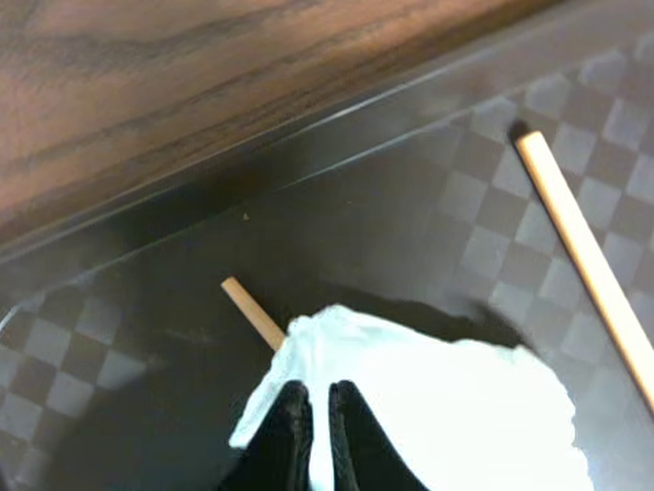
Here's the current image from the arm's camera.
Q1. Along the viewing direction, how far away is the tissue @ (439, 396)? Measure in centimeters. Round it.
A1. 13 cm

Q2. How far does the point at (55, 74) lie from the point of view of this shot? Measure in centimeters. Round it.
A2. 14 cm

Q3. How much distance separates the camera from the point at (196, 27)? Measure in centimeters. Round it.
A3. 14 cm

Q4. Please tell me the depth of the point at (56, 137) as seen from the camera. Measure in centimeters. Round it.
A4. 14 cm

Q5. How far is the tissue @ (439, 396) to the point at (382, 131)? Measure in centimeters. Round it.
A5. 8 cm

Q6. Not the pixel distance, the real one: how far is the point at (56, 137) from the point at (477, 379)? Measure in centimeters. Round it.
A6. 15 cm

